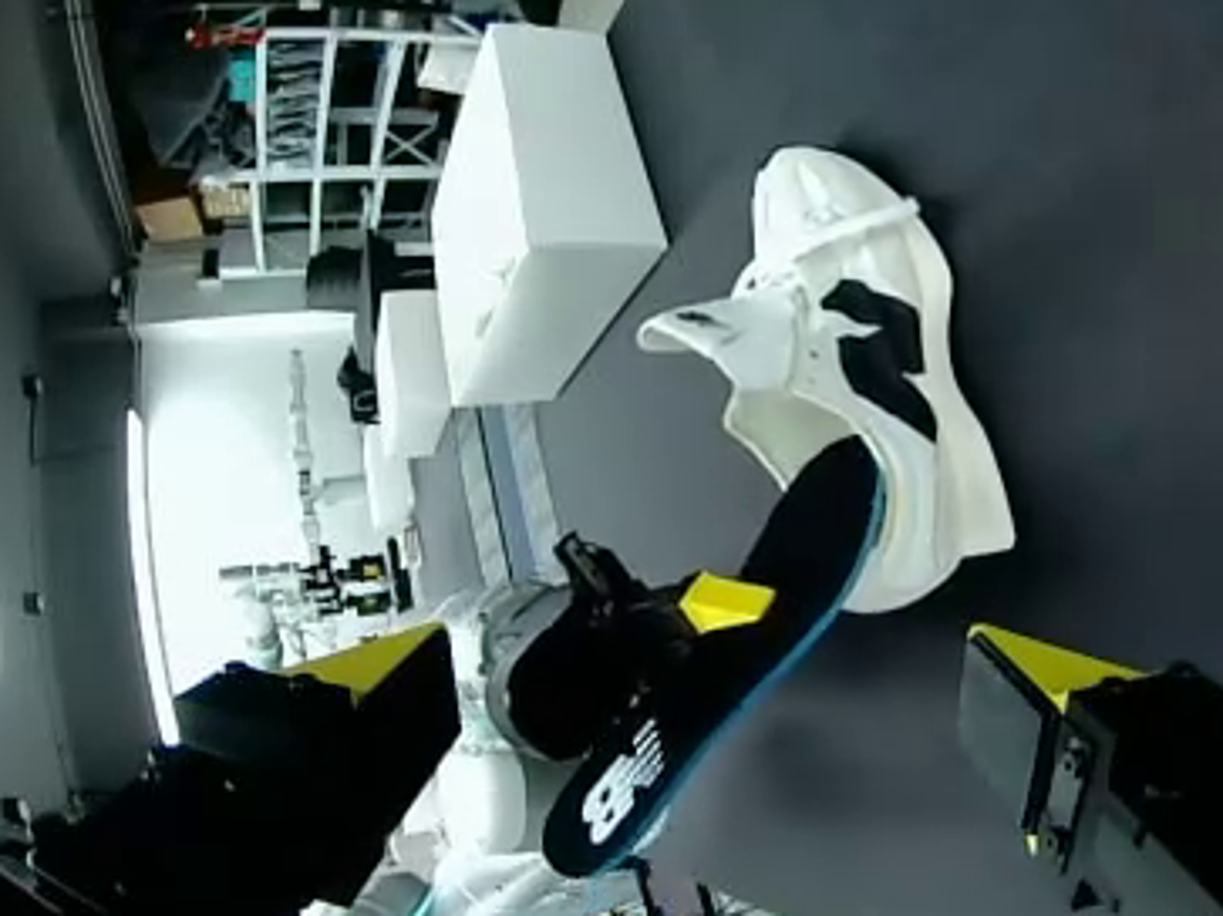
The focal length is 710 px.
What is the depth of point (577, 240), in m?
0.608
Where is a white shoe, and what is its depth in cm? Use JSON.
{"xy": [830, 341], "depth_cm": 36.2}
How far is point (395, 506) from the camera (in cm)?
252.5
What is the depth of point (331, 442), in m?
3.963
